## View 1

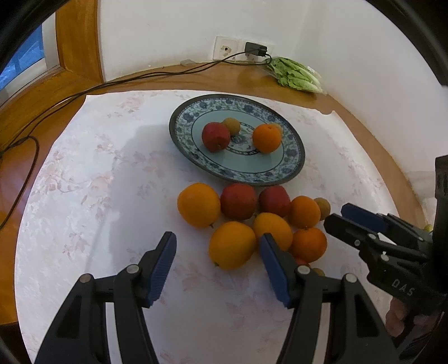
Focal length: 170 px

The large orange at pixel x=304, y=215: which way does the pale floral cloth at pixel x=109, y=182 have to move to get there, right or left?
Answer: Right
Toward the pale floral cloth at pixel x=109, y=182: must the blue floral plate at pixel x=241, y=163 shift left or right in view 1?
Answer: Left
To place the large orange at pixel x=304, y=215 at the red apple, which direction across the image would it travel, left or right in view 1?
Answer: Left
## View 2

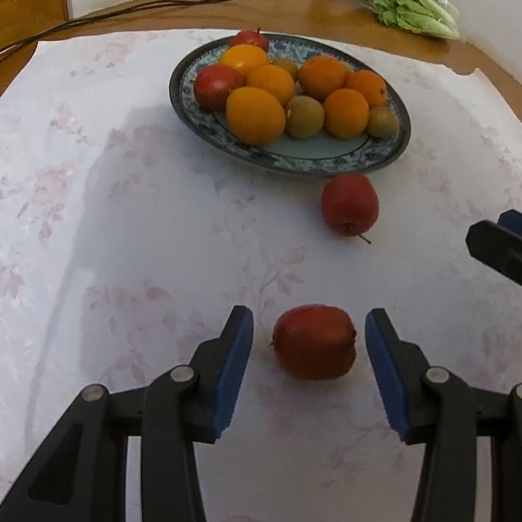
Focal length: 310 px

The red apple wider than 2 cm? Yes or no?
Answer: Yes
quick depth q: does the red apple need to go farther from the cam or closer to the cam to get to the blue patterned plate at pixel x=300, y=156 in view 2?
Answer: Farther
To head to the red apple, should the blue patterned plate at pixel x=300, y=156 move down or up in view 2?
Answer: Down
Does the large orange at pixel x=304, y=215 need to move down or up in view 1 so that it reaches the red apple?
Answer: Up
